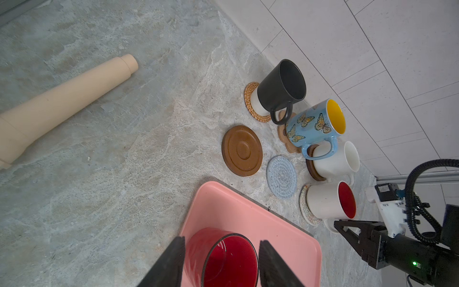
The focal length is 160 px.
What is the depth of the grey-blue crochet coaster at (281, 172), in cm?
39.2
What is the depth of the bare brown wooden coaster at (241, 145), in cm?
33.9
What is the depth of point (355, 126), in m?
0.61
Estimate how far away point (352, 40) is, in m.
0.42
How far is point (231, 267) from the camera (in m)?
0.27
